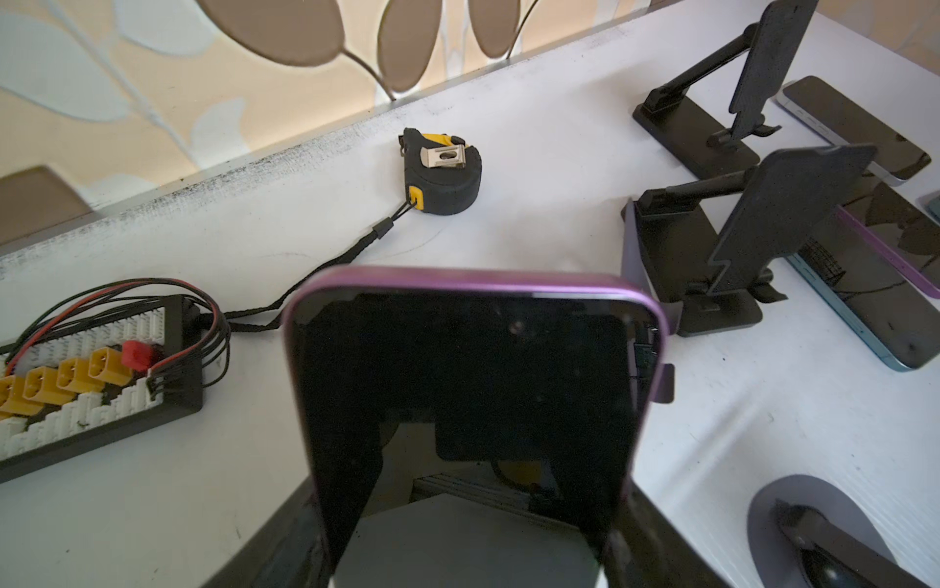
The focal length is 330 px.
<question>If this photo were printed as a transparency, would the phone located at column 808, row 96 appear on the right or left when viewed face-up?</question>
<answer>Right.</answer>
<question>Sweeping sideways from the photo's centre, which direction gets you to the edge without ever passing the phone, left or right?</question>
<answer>Left.</answer>
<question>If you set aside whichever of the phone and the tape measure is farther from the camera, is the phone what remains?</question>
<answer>No.</answer>
